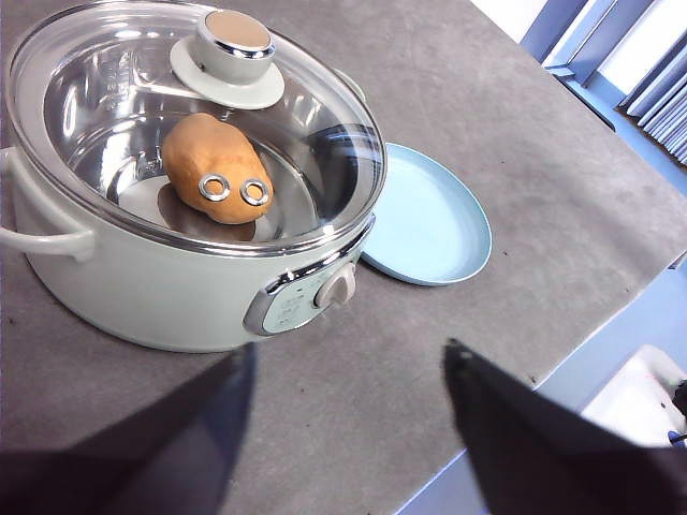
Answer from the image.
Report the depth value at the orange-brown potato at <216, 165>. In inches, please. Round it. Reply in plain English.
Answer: The z-distance from the camera to the orange-brown potato at <216, 165> is 14 in.
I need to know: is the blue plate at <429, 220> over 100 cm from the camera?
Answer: No
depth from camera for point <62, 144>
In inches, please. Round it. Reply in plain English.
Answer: The estimated depth of point <62, 144> from the camera is 13 in.
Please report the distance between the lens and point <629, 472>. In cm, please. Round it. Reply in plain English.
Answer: The distance from the camera to point <629, 472> is 6 cm.
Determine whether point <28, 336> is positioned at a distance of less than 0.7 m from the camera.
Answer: Yes
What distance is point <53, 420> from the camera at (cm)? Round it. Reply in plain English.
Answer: The camera is separated from point <53, 420> by 31 cm.
